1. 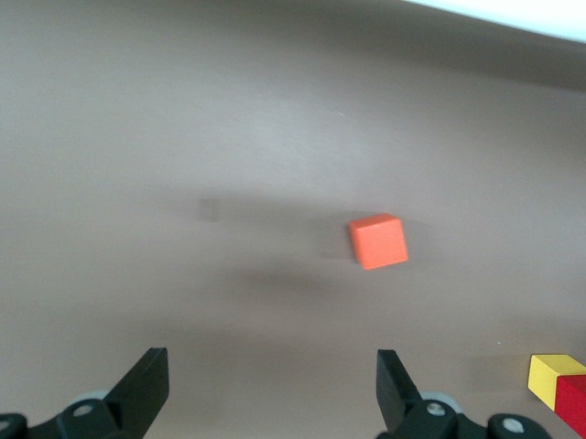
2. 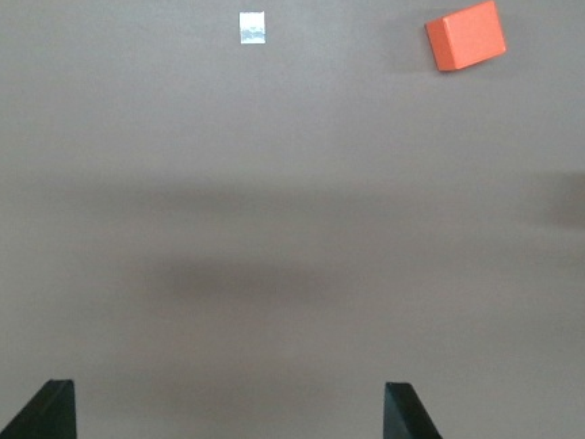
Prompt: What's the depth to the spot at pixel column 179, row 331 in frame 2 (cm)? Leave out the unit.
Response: 57.2

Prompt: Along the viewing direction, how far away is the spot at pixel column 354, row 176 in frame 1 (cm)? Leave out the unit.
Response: 42.9

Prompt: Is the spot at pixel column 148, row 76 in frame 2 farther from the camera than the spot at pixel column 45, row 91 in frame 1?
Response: Yes.

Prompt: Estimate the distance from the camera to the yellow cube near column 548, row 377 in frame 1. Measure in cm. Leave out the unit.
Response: 43.9

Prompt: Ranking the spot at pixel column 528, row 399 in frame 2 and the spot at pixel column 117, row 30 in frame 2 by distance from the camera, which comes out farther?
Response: spot at pixel column 528, row 399 in frame 2

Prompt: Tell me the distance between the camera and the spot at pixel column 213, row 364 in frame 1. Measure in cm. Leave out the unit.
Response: 45.9

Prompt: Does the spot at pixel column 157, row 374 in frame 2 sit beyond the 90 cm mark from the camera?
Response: No.

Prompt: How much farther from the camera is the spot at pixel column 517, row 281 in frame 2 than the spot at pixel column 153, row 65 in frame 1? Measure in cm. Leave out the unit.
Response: 18.6

